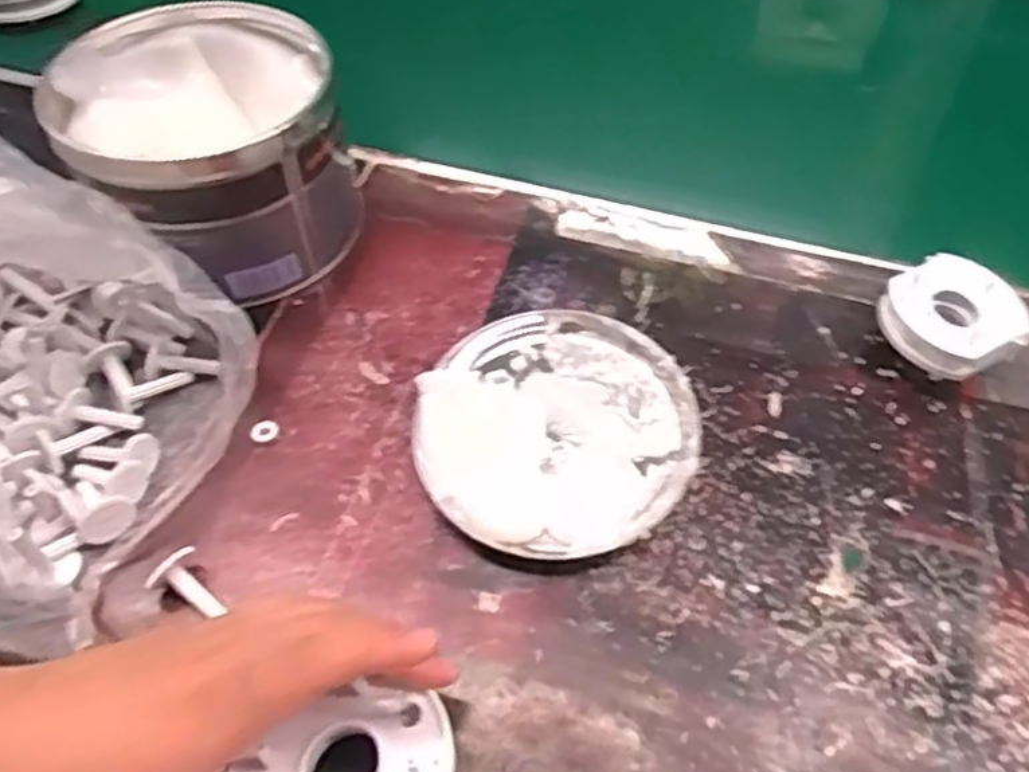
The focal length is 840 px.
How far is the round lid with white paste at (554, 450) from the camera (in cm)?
39.9
